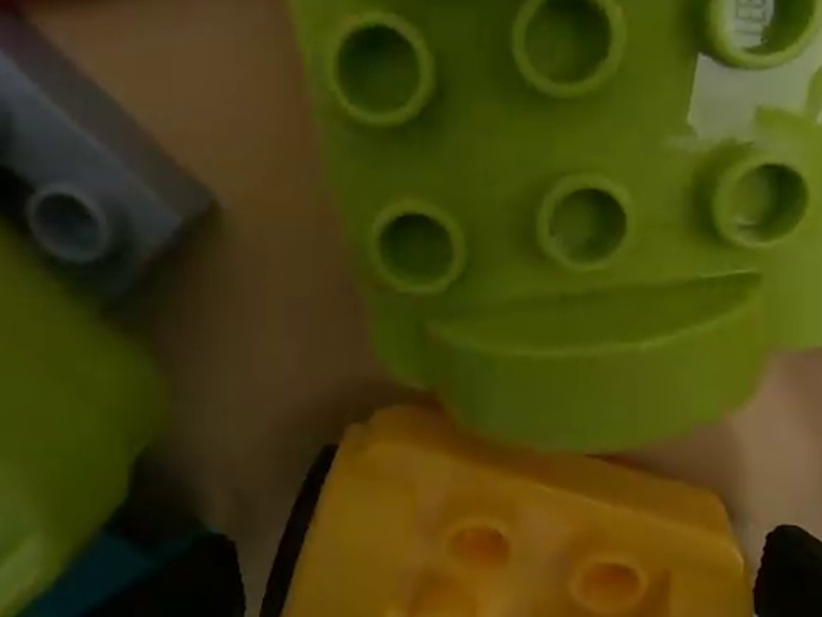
Compared with the jaws, the yellow block @ 678,611 is off to the right.
The camera is separated from the yellow block @ 678,611 by 8 cm.
In the wrist camera view, aligning the jaws with the lime block @ 43,407 takes a move of 4 cm left and 4 cm up.
